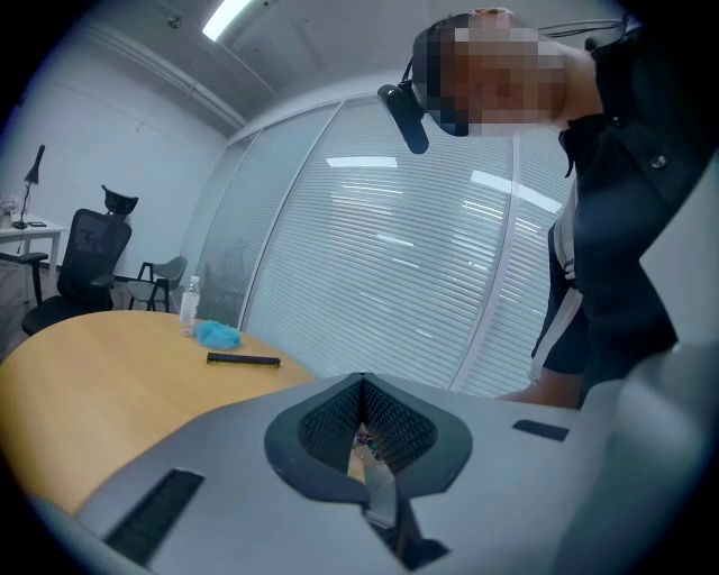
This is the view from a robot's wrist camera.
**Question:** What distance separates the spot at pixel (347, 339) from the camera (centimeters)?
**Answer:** 65.5 cm

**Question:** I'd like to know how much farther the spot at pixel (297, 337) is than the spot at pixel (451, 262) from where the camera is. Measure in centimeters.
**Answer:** 20.0 cm

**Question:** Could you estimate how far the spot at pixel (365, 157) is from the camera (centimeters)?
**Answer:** 73.3 cm

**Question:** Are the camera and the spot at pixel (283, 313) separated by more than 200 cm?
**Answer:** No

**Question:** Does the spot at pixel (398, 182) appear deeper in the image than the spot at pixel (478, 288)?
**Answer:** Yes

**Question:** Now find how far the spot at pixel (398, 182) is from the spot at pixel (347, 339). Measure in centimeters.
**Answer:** 69.5 cm

